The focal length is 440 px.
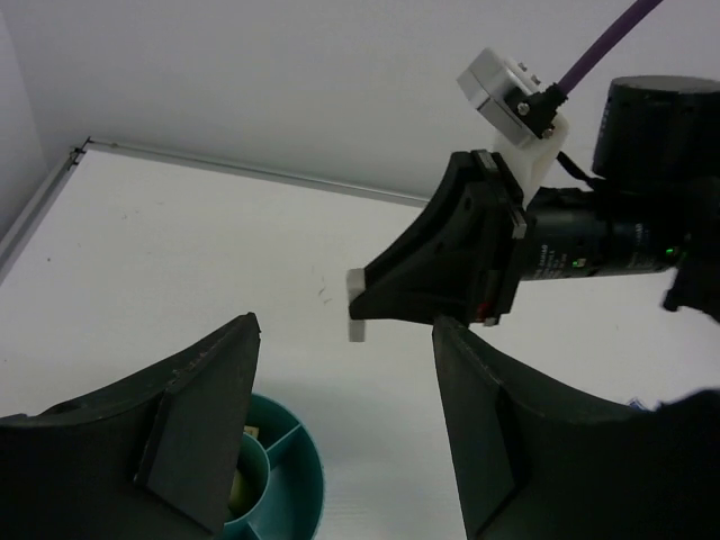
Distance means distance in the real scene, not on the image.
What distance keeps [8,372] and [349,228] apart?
43.6 centimetres

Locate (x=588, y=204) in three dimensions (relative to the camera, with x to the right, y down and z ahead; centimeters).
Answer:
(13.2, -3.9, 25.7)

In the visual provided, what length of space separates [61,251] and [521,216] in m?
0.52

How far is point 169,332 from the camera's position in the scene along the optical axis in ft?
1.57

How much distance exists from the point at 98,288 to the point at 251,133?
0.35 m

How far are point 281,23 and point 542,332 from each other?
0.56m

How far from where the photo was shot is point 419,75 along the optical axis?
0.67 meters

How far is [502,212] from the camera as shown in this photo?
9.04 inches

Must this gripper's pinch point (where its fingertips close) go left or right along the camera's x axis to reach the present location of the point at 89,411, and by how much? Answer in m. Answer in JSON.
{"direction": "left", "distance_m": 0.038}

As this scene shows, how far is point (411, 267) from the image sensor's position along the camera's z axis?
26.9 cm

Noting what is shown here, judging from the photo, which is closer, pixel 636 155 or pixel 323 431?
pixel 636 155

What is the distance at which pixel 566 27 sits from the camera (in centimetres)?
63.4

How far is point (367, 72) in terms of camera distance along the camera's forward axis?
660 mm

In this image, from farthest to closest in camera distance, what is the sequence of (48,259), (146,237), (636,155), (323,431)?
(146,237) > (48,259) > (323,431) > (636,155)

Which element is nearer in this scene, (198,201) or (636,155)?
(636,155)

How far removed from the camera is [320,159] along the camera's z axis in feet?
2.49

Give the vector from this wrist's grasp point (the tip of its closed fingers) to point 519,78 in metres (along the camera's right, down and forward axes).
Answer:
(0.079, -0.108, 0.055)

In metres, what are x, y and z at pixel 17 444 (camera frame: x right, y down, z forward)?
(-0.038, 0.019, 0.047)

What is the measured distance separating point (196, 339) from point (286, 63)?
16.38 inches

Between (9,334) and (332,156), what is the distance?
0.51m

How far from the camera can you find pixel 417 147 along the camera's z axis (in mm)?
759

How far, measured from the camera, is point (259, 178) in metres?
0.71

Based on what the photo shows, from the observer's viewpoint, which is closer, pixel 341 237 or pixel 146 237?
pixel 146 237

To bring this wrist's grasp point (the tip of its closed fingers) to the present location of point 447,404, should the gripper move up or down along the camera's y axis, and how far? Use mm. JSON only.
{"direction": "down", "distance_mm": 20}

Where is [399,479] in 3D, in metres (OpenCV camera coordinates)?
(0.035, 0.207, 0.435)

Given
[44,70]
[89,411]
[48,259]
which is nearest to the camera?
[89,411]

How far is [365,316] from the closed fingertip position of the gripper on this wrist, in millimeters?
147
